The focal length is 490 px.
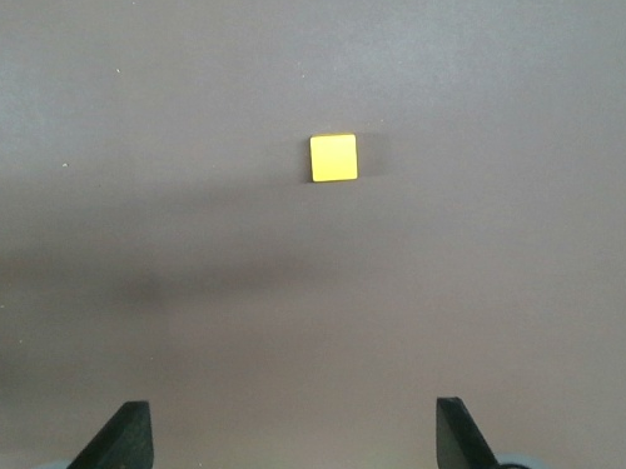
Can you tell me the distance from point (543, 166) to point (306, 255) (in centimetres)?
31.0

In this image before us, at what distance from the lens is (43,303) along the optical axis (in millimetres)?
650

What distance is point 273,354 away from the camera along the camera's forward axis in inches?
25.77

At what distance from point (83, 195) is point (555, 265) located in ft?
1.971

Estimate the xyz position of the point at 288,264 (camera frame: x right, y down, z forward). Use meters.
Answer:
(-0.031, 0.038, 0.621)

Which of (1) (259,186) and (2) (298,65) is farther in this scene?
(1) (259,186)

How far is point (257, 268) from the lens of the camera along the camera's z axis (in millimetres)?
624

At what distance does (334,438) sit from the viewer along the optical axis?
684 millimetres

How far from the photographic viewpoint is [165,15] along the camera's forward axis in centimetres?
55.1

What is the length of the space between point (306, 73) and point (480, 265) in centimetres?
32.0

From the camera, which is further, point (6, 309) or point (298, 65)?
point (6, 309)

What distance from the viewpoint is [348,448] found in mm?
687

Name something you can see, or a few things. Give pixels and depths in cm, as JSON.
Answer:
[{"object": "block", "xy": [334, 159], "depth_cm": 56.0}]

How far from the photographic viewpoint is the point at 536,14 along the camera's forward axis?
53.1 centimetres

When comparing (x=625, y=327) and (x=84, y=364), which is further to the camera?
(x=84, y=364)

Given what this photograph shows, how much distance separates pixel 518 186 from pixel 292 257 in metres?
0.292

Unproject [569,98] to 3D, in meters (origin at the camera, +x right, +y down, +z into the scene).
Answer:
(0.299, -0.159, 0.552)

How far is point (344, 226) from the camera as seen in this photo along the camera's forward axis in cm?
60.5
